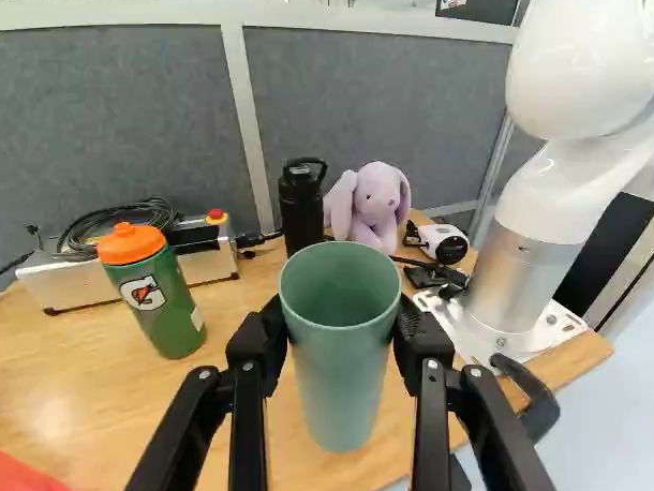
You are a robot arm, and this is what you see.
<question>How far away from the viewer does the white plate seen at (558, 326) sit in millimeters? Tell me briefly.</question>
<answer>It's about 410 millimeters away.</answer>
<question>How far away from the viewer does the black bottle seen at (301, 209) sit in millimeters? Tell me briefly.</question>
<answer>It's about 406 millimeters away.</answer>
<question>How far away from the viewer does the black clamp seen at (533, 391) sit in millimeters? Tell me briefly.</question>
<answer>It's about 311 millimeters away.</answer>
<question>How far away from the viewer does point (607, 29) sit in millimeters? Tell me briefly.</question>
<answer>It's about 197 millimeters away.</answer>
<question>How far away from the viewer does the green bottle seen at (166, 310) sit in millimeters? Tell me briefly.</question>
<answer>It's about 357 millimeters away.</answer>
